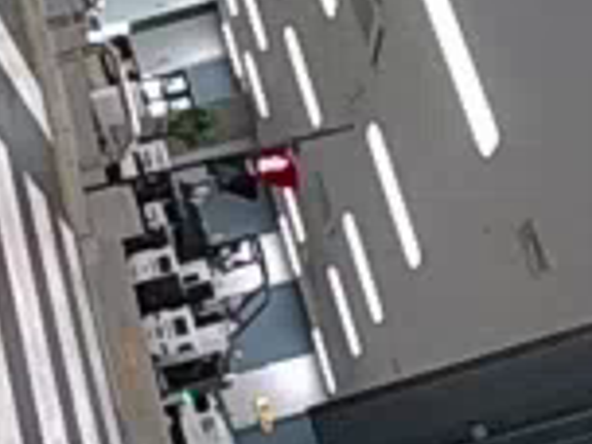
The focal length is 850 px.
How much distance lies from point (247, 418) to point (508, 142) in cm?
619.9

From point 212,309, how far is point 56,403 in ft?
16.949

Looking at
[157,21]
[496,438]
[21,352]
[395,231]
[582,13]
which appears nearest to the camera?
[496,438]

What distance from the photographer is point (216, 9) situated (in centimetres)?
834.0

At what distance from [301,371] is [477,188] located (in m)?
5.324

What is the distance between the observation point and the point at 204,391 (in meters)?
9.741

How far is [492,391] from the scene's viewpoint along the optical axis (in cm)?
174.5

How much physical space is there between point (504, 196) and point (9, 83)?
10.922 ft

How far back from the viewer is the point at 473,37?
15.249 feet

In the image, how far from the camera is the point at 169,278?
30.890 feet

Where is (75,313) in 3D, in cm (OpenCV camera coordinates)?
(-158.1, 65.5, 590.6)

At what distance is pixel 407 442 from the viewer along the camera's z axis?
168.2 centimetres

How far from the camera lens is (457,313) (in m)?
6.085

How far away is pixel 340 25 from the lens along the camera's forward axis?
687.5 centimetres

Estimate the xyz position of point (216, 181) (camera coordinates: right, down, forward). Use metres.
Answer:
(-0.717, -0.352, 7.453)

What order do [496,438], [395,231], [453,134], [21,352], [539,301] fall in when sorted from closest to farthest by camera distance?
1. [496,438]
2. [21,352]
3. [539,301]
4. [453,134]
5. [395,231]

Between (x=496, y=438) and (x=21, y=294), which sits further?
(x=21, y=294)

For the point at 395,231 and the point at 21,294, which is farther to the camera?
the point at 395,231

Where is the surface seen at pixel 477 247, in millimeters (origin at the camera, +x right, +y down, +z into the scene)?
(1095, 166, 5380)

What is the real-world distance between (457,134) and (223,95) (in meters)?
3.591

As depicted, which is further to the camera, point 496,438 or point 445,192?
point 445,192

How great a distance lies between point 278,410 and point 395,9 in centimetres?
555.4

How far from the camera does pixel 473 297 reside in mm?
5640
